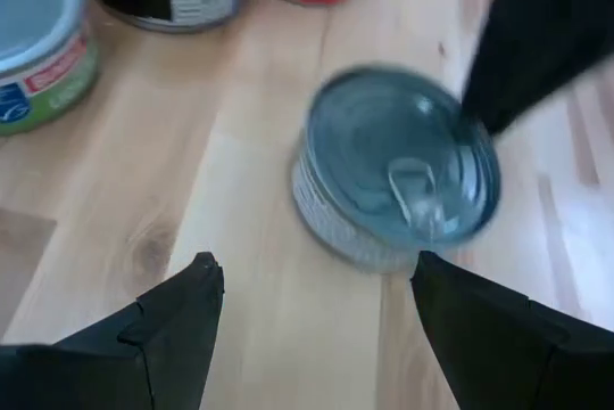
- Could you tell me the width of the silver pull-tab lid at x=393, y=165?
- 8.2 centimeters wide.
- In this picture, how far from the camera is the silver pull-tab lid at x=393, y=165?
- Somewhere near 14.4 centimeters.
